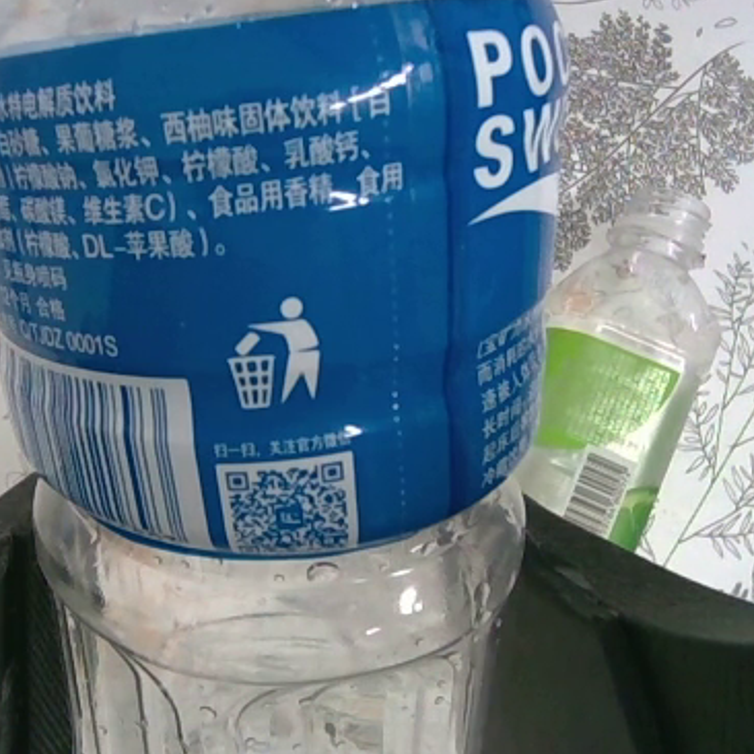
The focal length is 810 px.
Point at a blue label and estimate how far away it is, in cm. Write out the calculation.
Location: (262, 235)
Opposite edges: (248, 21), (311, 551)
Size in the image = √((311 − 248)² + (551 − 21)²) = 534 px
True size ≈ 4.6 cm
Distance = focal length × true size / size in the image = 810 × 4.6 / 534 = 7.0 cm
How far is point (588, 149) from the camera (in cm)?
32.7
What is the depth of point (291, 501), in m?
0.072
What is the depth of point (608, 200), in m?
0.324
